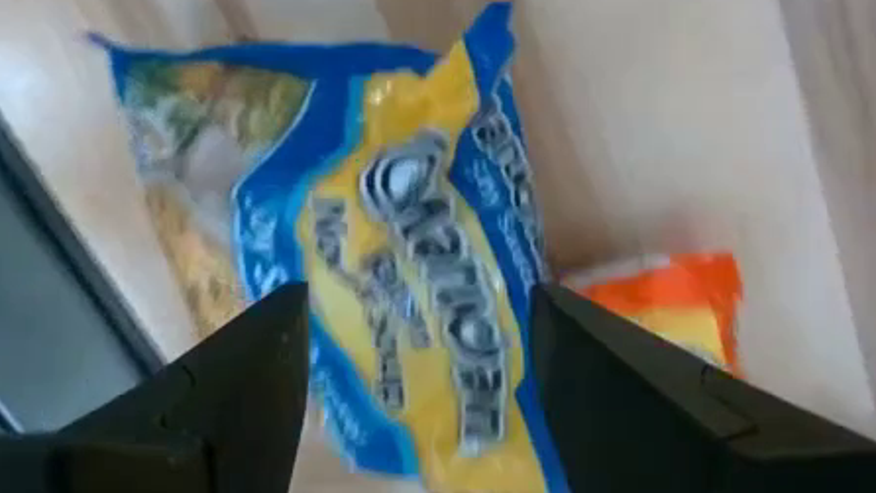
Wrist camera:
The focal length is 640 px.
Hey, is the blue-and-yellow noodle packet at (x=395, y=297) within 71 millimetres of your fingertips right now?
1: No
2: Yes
2
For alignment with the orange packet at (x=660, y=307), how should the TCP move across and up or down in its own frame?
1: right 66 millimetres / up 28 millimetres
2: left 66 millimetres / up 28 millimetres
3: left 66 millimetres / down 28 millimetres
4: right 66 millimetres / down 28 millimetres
4
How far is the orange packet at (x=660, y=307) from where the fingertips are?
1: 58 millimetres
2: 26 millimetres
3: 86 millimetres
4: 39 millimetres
3
